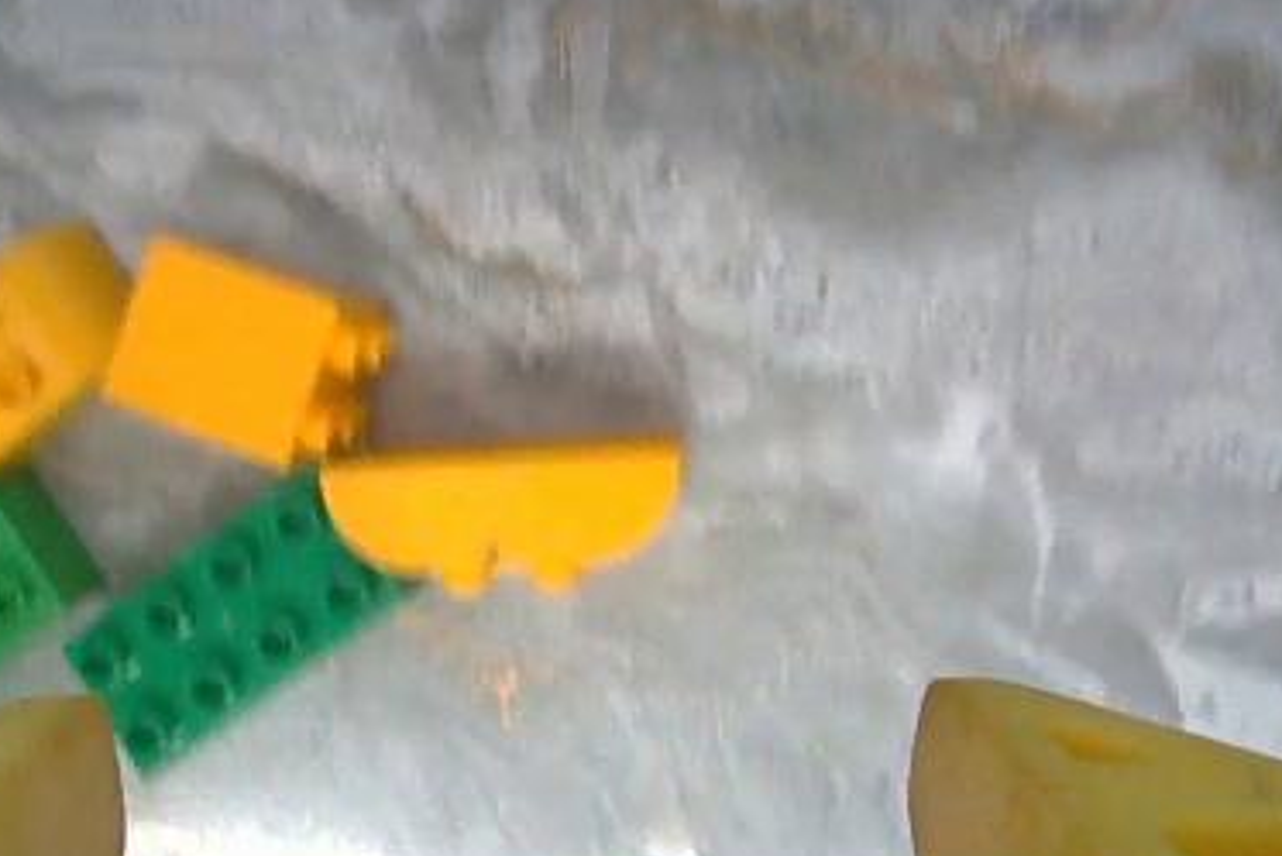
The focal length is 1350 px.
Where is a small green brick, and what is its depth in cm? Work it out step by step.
Pixel: (273, 589)
Edges: (186, 556), (279, 684)
Apparent span = √((279 − 186)² + (684 − 556)²) = 158 px
Actual span ≈ 3.0 cm
Depth = focal length × actual span / apparent span = 1350 × 3.0 / 158 = 25.6 cm
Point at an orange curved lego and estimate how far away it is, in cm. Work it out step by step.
Pixel: (555, 517)
Edges: (337, 529), (670, 510)
Apparent span = √((670 − 337)² + (529 − 510)²) = 334 px
Actual span ≈ 5.8 cm
Depth = focal length × actual span / apparent span = 1350 × 5.8 / 334 = 23.4 cm
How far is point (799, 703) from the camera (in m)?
0.25
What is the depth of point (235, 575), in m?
0.25
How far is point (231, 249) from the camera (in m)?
0.28
